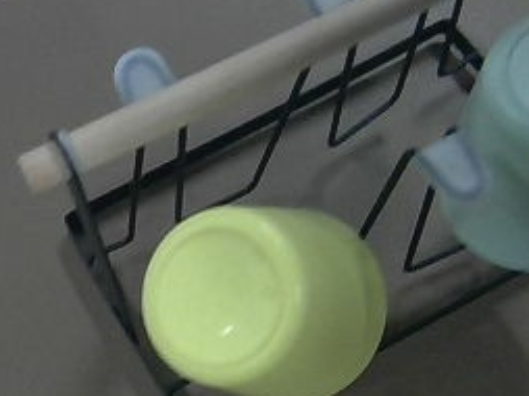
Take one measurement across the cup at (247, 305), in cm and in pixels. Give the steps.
Actual size ≈ 9.0 cm
Opposite edges: (142, 305), (384, 305)
Apparent size = 384 − 142 = 242 px
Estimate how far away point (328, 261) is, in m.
0.32
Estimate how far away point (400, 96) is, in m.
0.52
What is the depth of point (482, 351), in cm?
45.8
